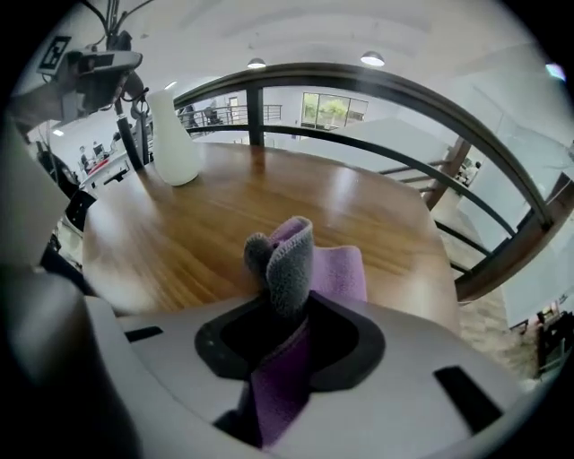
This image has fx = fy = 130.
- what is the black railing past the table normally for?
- stopping people from falling over the edge
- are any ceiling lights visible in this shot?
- yes, near the top
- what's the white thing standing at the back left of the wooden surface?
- It's a tall white vase.
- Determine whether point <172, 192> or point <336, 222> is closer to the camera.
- Point <336, 222>, it seems.
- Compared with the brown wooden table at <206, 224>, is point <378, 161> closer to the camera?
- No.
